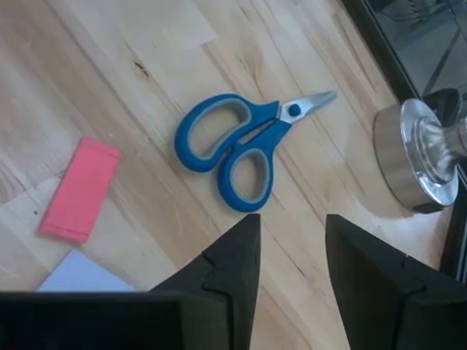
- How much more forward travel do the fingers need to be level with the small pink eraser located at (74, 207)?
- Only counting the approach direction, the small pink eraser located at (74, 207) is forward of the fingertip plane by 36 mm.
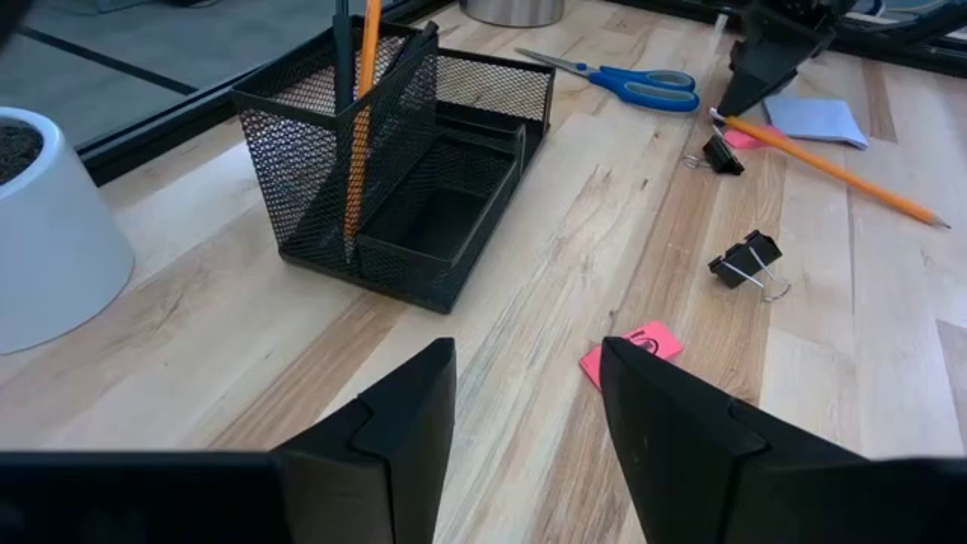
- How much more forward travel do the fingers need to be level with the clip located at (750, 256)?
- Only counting the approach direction, the clip located at (750, 256) is forward of the fingertip plane by 162 mm.
